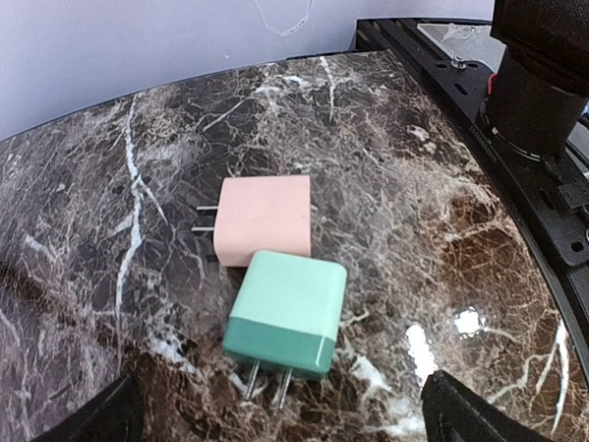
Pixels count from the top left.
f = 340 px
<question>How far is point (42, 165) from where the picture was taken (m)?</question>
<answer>about 0.219 meters</answer>
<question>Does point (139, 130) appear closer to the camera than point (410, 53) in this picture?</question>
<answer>yes</answer>
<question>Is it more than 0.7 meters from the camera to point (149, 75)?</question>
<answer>no</answer>
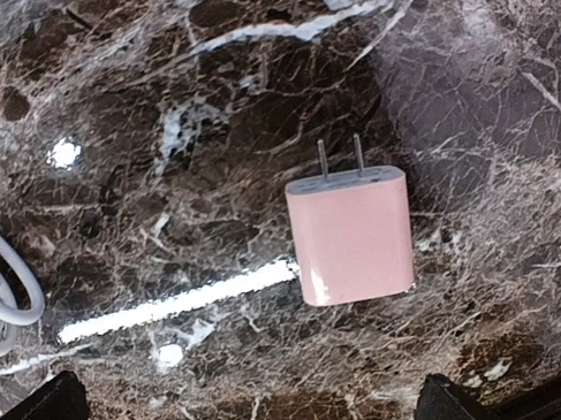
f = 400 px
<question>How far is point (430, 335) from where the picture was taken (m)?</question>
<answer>about 0.172 meters</answer>
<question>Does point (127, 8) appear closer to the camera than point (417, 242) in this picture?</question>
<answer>yes</answer>
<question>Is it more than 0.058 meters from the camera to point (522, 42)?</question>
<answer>yes</answer>
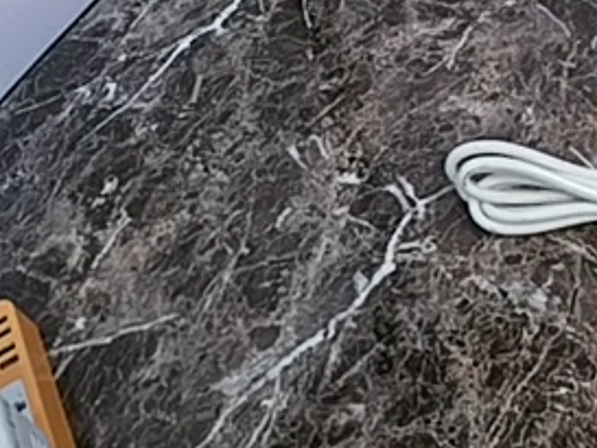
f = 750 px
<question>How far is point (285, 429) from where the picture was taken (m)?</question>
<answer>about 0.363 meters</answer>
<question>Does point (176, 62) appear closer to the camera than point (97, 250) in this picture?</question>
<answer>no</answer>
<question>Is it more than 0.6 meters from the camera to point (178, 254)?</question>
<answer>no</answer>
